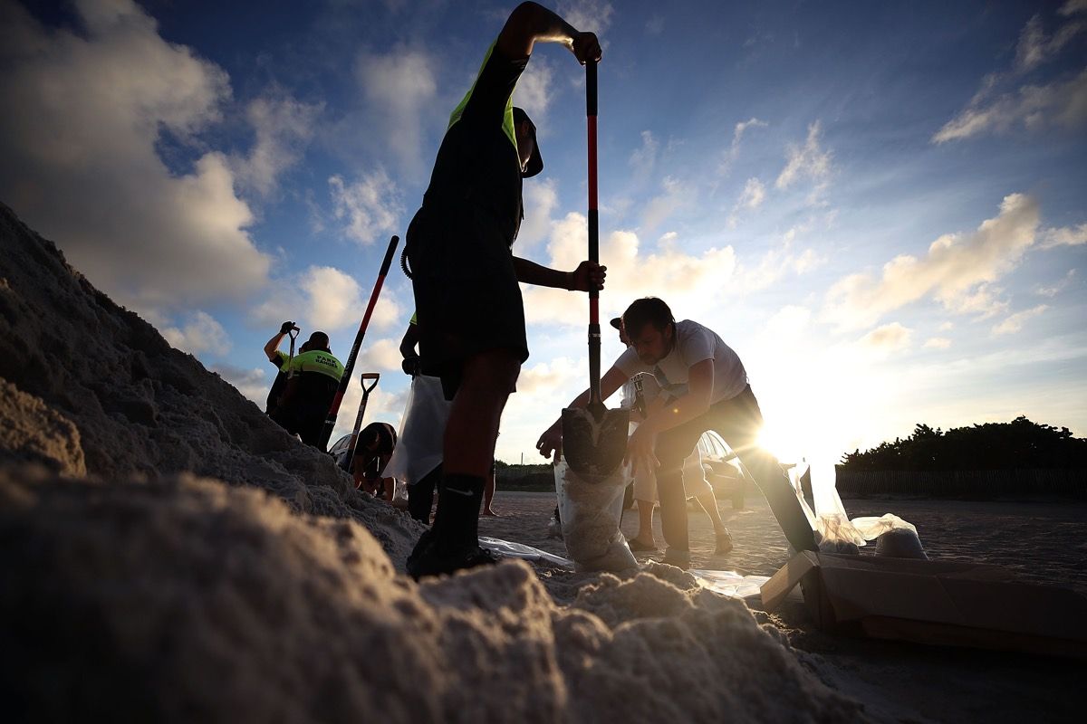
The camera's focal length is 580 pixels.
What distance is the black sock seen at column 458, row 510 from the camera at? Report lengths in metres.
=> 1.653 metres
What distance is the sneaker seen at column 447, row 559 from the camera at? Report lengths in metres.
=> 1.626 metres
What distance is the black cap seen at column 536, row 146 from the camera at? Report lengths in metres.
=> 2.435 metres
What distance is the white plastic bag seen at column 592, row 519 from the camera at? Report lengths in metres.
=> 2.332 metres
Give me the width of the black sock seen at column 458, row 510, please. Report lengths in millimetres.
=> 117 millimetres
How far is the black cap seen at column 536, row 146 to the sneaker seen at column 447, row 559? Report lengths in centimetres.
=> 169.4 centimetres
